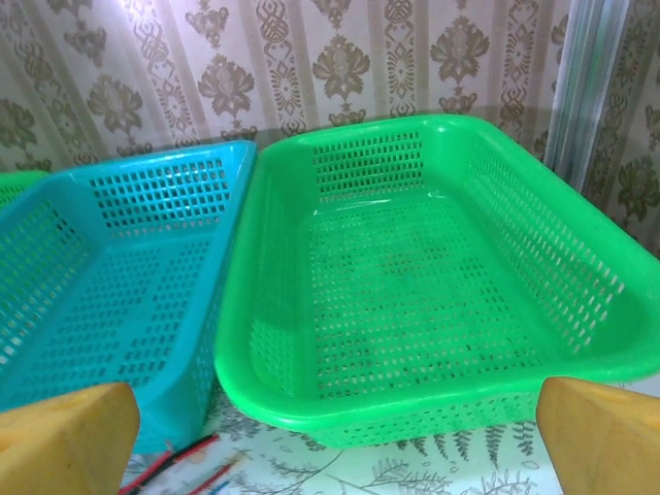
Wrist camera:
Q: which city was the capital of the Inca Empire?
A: Cusco was the capital of the Inca Empire.
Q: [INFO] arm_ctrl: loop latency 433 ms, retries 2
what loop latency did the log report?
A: The log reported a loop latency of 433 ms.
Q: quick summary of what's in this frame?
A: Plastic mesh baskets, mainly a green one and a blue one, sit on a surface with a plant-print pattern in front of patterned wallpaper, with yellowish gripper fingers at the lower corners.
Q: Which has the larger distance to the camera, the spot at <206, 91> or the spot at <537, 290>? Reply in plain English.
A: The spot at <206, 91> is farther.
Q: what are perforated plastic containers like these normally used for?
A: Holding, draining or sorting items.
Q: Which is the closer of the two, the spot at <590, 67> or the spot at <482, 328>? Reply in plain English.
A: The nearer one is the spot at <482, 328>.
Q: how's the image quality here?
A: Well lit and clear enough to make out the main objects, though a bit soft.
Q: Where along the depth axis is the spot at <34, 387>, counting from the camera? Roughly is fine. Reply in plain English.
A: It's about 348 millimetres away.
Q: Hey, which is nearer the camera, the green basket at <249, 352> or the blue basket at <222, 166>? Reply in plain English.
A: Going with the green basket.
